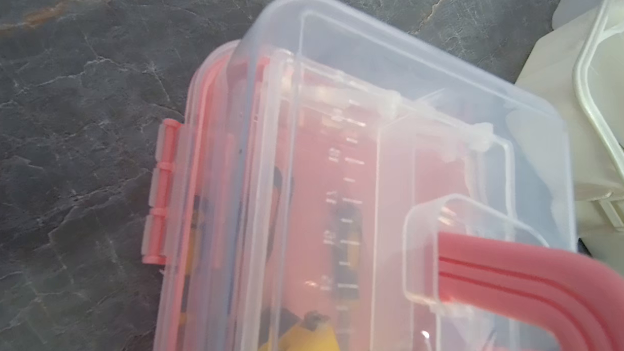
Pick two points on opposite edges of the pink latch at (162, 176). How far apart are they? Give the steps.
Real span ≈ 6.9 cm
Opposite edges: (153, 263), (169, 119)
Span in pixels = √((169 − 153)² + (263 − 119)²) = 145 px
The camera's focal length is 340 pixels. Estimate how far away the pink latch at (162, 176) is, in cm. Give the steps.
Distance from the camera = focal length × real span ÷ span in pixels = 340 × 6.9 ÷ 145 = 16.2 cm
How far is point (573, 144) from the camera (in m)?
0.30
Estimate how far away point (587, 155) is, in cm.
29.5
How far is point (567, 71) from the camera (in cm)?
28.9
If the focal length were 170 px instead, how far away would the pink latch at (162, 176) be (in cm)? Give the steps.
Distance from the camera = focal length × real span ÷ span in pixels = 170 × 6.9 ÷ 145 = 8.1 cm
